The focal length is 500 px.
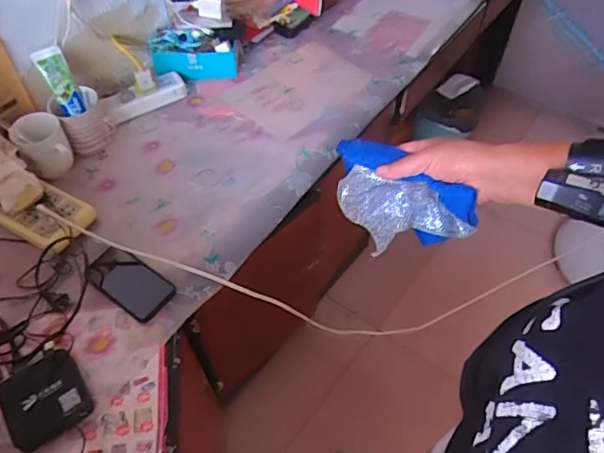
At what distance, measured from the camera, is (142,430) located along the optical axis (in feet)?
2.01

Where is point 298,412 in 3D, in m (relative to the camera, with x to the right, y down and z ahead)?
(-0.010, 0.477, 1.277)

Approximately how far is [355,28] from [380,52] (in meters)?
0.08

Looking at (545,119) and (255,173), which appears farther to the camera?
(545,119)

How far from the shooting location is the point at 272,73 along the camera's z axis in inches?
38.43

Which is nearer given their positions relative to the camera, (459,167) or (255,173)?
(459,167)

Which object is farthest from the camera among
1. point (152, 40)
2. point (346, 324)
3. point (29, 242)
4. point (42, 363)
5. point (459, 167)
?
point (346, 324)

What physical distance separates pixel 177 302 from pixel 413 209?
371mm

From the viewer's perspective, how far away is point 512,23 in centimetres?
159.4

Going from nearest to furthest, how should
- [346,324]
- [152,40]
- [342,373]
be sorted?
[152,40] < [342,373] < [346,324]

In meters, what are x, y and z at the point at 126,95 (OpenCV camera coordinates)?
(-0.319, -0.239, 0.904)

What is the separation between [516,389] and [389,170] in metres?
0.31

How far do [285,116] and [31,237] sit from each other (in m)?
0.47

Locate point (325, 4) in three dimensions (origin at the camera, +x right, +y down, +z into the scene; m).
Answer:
(0.048, -0.462, 1.065)

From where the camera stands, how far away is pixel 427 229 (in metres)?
0.58

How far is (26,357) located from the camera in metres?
0.65

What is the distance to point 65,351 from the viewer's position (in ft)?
2.14

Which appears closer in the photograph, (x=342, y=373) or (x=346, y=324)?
(x=342, y=373)

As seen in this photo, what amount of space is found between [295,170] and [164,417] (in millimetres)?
443

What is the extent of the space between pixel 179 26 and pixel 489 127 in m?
1.10

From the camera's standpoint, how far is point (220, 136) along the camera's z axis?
0.90 m

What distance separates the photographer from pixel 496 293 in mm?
1296

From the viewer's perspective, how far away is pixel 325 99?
947 millimetres
